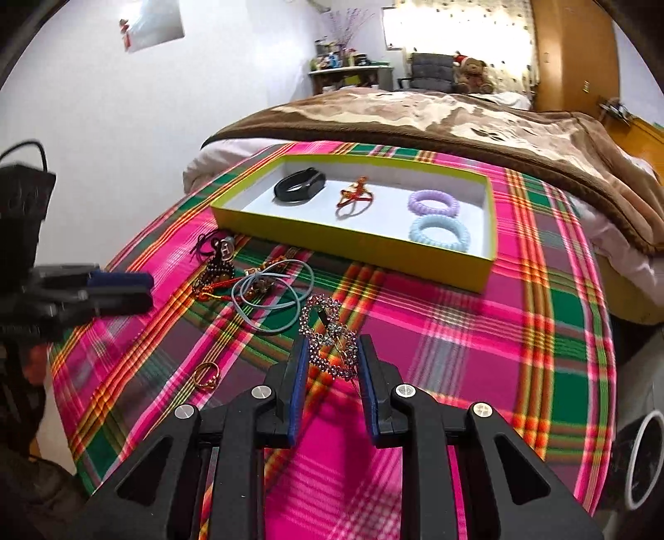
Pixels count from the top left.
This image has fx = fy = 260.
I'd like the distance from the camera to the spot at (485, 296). That's 164 mm.
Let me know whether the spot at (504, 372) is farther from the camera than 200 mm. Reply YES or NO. NO
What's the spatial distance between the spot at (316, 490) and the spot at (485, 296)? approx 169 mm
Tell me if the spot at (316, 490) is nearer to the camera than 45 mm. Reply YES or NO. NO
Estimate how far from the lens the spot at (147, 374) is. Close to 154 mm.
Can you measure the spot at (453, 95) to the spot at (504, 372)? roughly 1837 mm
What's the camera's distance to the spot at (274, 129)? Looks like 638 mm.
